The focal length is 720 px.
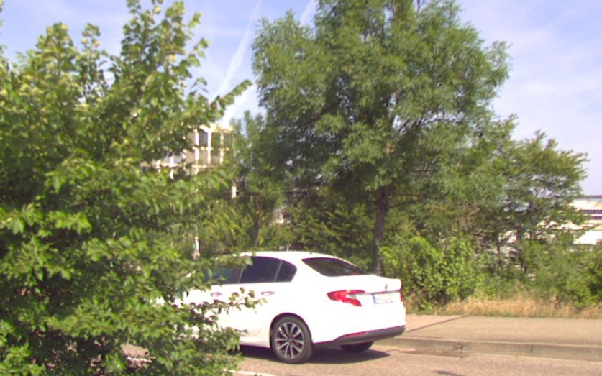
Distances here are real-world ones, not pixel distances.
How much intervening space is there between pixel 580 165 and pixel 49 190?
89.0 ft

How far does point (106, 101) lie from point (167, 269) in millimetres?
924

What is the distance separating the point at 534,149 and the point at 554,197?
108 inches

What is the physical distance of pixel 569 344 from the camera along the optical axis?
10.0 meters

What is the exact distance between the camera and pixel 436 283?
339 inches

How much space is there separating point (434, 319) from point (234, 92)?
5.24 m

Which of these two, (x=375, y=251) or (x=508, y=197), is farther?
(x=508, y=197)

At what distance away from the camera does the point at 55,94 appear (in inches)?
129

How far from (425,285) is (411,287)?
157 millimetres

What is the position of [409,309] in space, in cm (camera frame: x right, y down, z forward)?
(125, 138, 848)

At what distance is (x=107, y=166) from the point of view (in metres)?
3.29

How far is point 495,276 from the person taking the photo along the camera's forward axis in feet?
51.4

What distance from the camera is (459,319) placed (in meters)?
8.74

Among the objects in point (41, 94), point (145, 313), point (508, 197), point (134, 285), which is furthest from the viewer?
point (508, 197)

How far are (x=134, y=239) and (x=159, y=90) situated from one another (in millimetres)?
747

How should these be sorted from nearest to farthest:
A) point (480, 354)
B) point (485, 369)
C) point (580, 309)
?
point (485, 369) < point (480, 354) < point (580, 309)

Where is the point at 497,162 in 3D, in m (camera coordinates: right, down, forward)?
(3.97, -0.49, 15.39)

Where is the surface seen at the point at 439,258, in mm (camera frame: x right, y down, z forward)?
(2690, 1371, 14581)

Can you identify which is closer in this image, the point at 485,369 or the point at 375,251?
the point at 485,369

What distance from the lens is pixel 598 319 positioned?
12337 mm

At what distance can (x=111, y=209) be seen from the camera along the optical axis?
3.48 metres

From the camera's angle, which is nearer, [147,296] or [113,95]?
[147,296]

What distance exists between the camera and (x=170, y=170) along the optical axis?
3484mm
